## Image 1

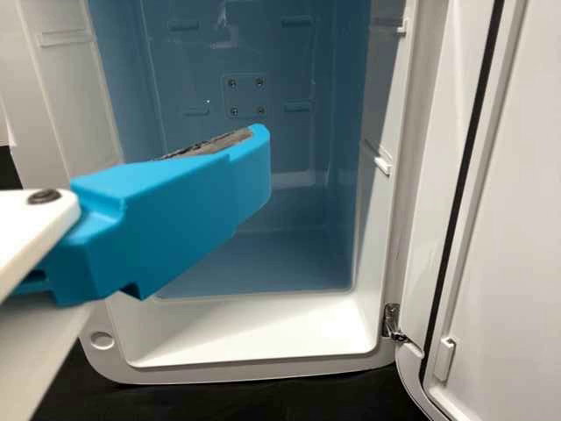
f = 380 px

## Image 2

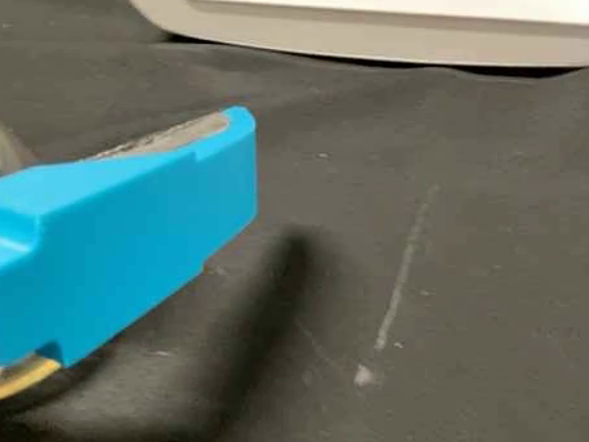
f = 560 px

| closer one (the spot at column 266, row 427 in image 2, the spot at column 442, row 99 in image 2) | The spot at column 266, row 427 in image 2 |
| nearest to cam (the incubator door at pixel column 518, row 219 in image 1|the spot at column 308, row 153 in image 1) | The incubator door at pixel column 518, row 219 in image 1 |
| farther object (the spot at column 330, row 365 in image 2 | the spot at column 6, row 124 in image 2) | The spot at column 6, row 124 in image 2 |
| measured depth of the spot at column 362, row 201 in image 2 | 23.1 cm |
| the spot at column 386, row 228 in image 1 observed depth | 27.8 cm |
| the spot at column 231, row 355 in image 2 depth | 18.1 cm |
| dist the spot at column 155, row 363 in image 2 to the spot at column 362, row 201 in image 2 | 10.5 cm |
